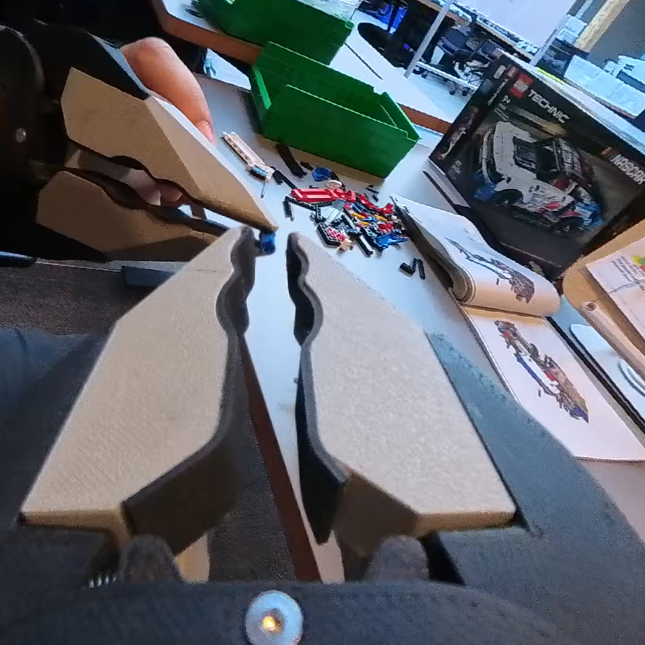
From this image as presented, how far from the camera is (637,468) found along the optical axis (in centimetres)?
67.8

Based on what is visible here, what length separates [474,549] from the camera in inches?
2.57

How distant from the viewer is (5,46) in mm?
174

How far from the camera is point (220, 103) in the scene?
843 mm

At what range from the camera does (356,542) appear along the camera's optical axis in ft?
0.258

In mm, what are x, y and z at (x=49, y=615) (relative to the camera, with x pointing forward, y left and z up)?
(50, 28, -30)

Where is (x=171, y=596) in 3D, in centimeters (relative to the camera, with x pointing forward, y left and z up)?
(5.3, 1.7, -2.8)

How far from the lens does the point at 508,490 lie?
0.238ft

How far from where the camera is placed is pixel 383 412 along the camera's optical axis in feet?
0.268

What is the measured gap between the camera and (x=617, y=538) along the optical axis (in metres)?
0.069

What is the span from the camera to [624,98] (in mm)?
4683
